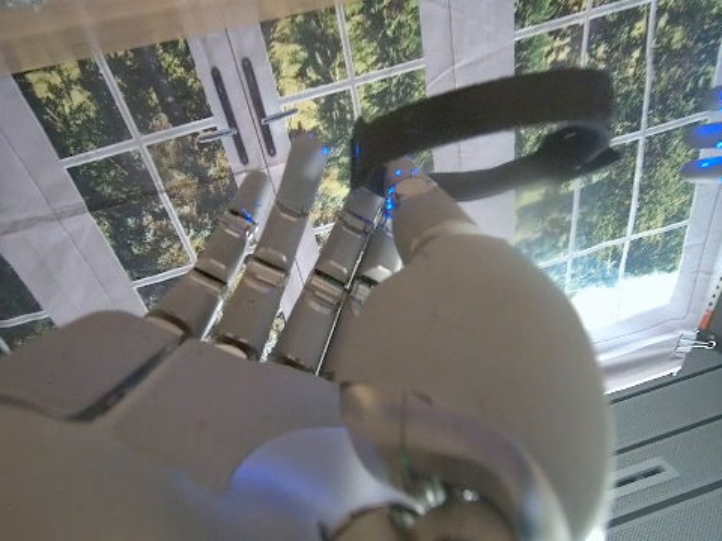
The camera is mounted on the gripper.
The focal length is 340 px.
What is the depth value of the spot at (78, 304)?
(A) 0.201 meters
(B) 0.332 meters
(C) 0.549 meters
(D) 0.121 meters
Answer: C
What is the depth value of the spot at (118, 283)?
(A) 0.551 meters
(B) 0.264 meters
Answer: A
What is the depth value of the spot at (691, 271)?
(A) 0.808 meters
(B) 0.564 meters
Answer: A
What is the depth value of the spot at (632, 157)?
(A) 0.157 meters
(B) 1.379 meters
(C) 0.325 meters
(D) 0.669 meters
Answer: D
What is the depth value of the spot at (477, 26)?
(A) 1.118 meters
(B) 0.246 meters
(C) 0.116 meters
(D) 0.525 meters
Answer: D
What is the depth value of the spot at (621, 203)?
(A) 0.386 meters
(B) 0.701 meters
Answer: B
